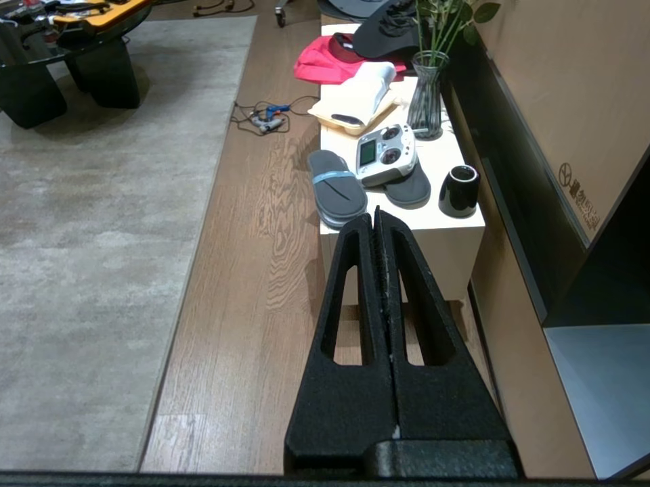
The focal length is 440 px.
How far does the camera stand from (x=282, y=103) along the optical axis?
2.096 metres

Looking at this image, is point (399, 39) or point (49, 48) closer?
point (399, 39)

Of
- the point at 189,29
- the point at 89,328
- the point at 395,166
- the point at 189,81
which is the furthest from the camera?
the point at 189,29

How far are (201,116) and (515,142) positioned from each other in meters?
1.523

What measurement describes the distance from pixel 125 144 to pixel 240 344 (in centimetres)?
117.4

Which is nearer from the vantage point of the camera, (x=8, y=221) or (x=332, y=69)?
(x=332, y=69)

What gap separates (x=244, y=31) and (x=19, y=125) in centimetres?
132.5

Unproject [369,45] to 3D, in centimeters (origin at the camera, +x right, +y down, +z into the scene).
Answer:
(15.1, -68.5, 149.7)

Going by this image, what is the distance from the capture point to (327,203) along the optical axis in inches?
39.51

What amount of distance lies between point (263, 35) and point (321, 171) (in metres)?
1.894

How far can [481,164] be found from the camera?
3.665 feet

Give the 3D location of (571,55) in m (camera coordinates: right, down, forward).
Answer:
(0.435, -0.333, 0.754)

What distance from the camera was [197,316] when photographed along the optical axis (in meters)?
1.340

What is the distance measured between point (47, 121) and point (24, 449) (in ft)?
5.208

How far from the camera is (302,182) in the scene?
1.715m

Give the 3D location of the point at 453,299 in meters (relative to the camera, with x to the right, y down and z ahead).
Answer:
(0.358, 0.153, 1.211)

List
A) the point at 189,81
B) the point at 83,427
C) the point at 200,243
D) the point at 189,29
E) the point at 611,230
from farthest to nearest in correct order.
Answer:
1. the point at 189,29
2. the point at 189,81
3. the point at 200,243
4. the point at 83,427
5. the point at 611,230

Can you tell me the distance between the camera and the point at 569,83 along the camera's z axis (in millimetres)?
763

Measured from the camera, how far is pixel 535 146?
901mm

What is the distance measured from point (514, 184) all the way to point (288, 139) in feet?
3.735

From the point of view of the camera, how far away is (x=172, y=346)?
4.196ft

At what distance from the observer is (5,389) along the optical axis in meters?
1.216

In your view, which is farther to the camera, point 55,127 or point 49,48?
point 55,127
